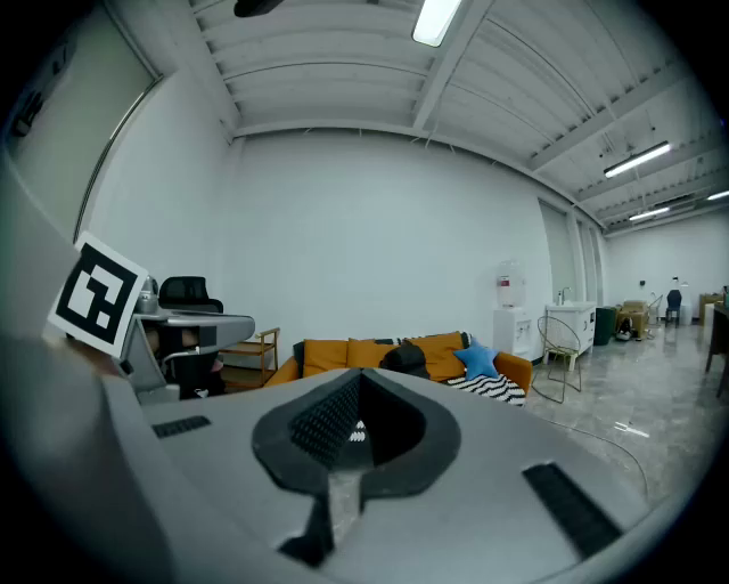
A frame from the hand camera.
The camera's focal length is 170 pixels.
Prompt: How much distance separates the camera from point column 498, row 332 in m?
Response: ~1.44 metres.

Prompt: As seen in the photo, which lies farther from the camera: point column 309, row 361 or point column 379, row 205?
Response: Point column 379, row 205.

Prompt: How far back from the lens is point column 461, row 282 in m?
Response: ~1.48 metres.

